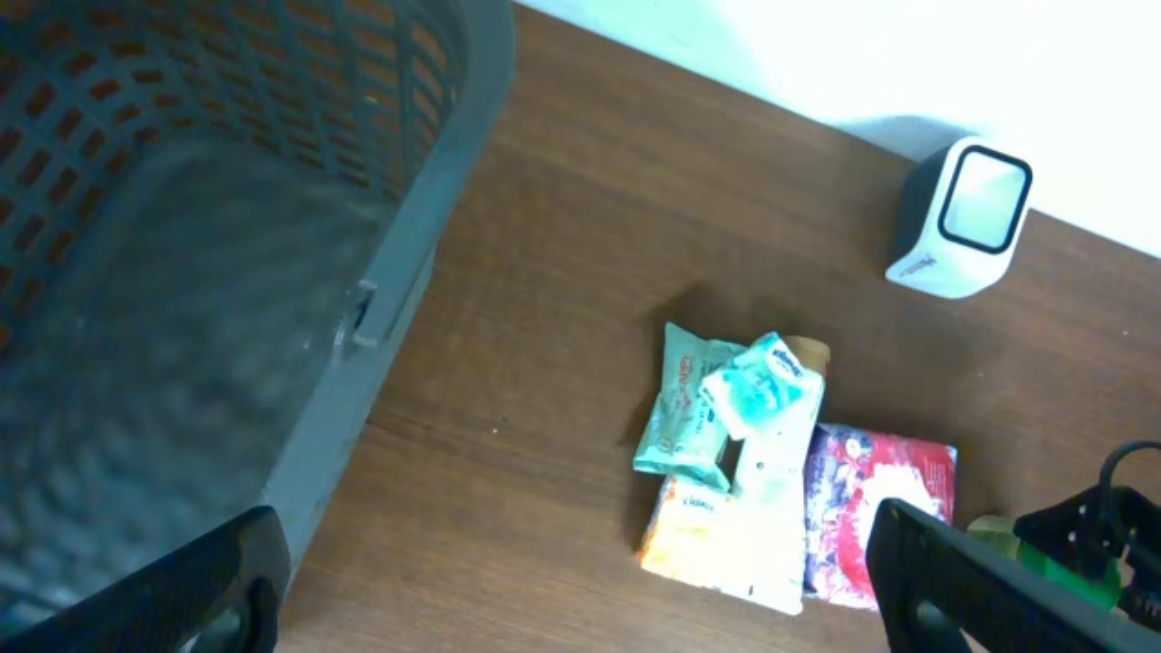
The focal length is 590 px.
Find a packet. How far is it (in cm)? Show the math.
Pixel: (682, 441)
Endpoints: (680, 477), (712, 339)
Apparent size = √((712 − 680)² + (477 − 339)²) = 142 px
True size ≈ 11.7 cm
Distance from the camera = focal length × true size / apparent size = 590 × 11.7 / 142 = 48.6 cm
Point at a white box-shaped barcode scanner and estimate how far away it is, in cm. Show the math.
Pixel: (965, 189)
Endpoints: (936, 295), (982, 142)
Apparent size = √((982 − 936)² + (295 − 142)²) = 160 px
True size ≈ 14.1 cm
Distance from the camera = focal length × true size / apparent size = 590 × 14.1 / 160 = 52.0 cm
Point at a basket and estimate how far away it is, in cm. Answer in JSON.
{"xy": [243, 136], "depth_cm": 44.2}
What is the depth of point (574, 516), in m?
0.47
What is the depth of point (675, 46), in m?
0.56
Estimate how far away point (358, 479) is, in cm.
44.6
